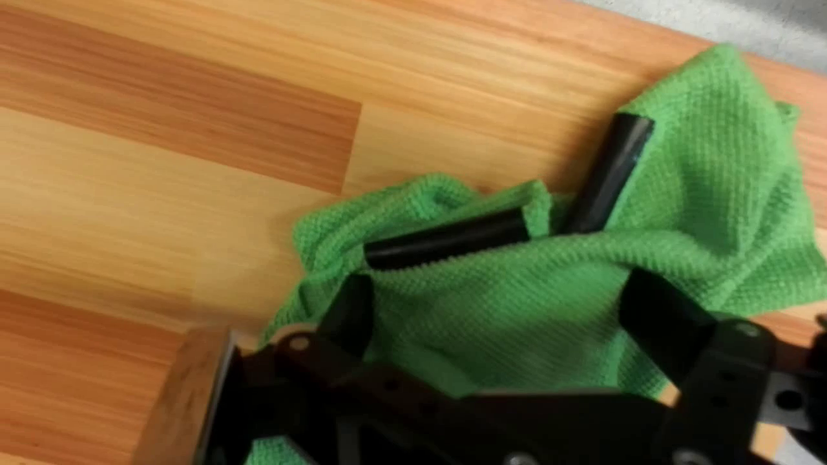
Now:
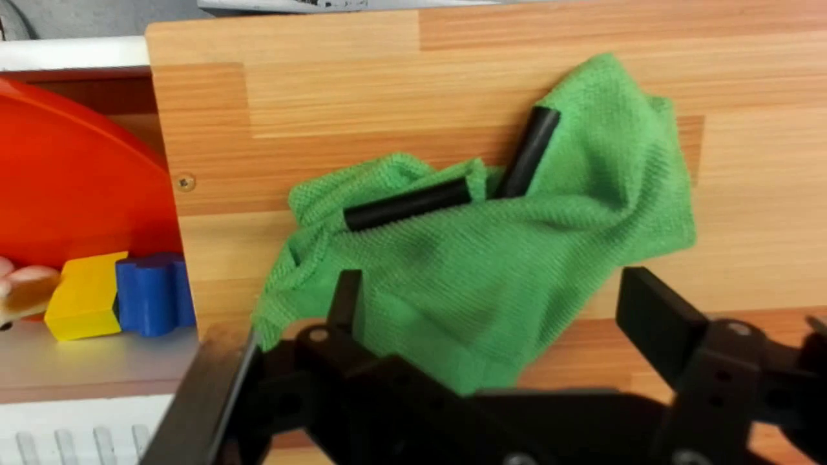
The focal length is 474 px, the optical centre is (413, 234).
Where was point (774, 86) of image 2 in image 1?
[480, 89]
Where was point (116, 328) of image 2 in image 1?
out of view
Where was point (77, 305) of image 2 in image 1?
out of view
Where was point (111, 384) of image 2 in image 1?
out of view
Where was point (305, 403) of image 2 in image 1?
on the gripper
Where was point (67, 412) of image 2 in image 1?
out of view
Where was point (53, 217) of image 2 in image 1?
out of view
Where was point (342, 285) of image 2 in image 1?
on the gripper
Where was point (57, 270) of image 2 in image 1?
out of view
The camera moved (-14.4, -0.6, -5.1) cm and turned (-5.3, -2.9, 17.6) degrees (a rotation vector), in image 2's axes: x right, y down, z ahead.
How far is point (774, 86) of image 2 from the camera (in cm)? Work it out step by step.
In image 1: (480, 89)
Lens distortion: small
With the camera's turn undone = (480, 89) rotated by (5.3, 2.9, -17.6) degrees = (451, 21)
Parallax in x = 451 - 774 = -323 px
Pixels from centre = 451 - 413 = 38 px
Depth = (focal length · move right - pixels from centre · move ahead) / parallax = (474 · (-14.4) - 38 · (-5.1)) / (-323) = (-6825.6 - (-193.8)) / (-323) = -6631.8 / (-323) = 20.5 cm
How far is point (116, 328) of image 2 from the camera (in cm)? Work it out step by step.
In image 1: out of view, so can't triangulate
Depth by eye ≈ 28.5 cm
